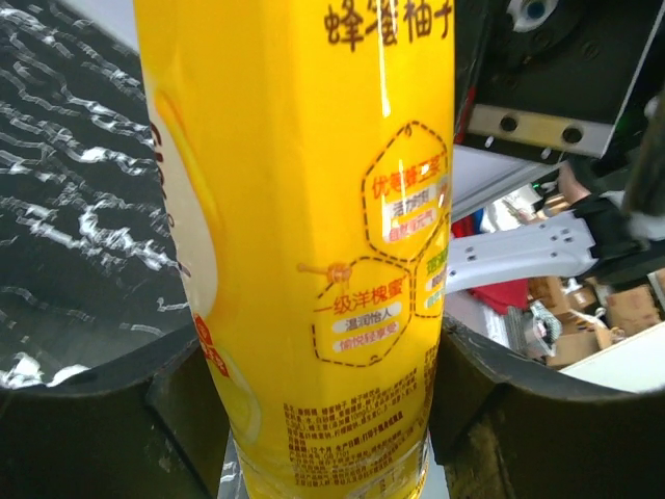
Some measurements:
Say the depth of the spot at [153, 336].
0.377 m.
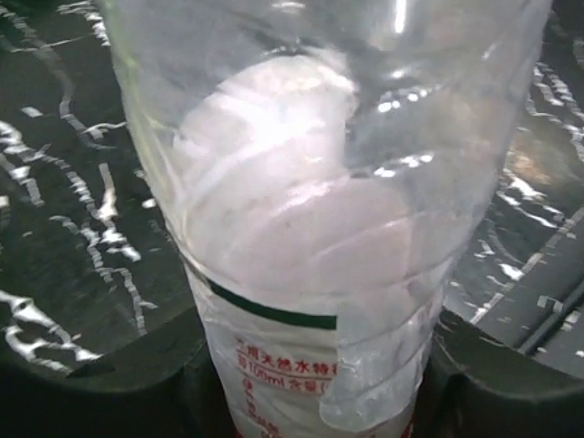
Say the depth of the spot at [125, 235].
0.325 m.
